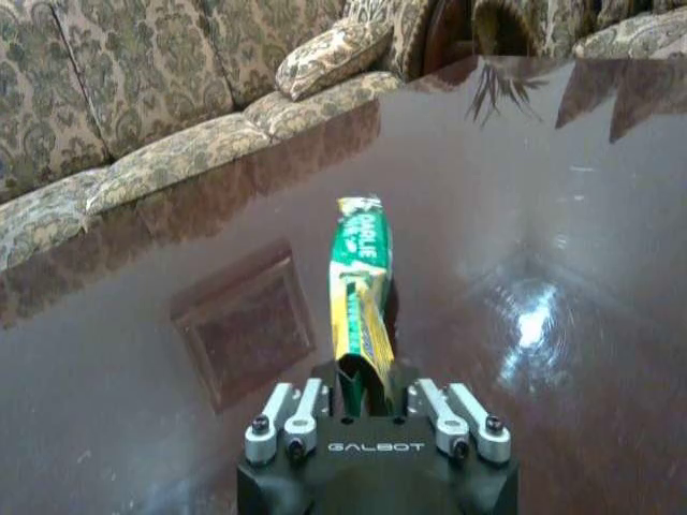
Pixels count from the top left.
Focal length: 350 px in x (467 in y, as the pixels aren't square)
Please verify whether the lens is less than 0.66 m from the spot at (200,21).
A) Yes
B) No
B)
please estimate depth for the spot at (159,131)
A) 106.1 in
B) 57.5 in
B)
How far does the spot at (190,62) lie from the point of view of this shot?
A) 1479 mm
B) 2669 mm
A)
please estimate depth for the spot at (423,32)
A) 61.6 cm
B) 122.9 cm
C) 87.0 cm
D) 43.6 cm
B)
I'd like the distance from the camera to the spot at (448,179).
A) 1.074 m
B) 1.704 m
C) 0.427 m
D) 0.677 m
C)
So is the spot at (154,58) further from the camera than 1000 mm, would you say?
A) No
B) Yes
B)
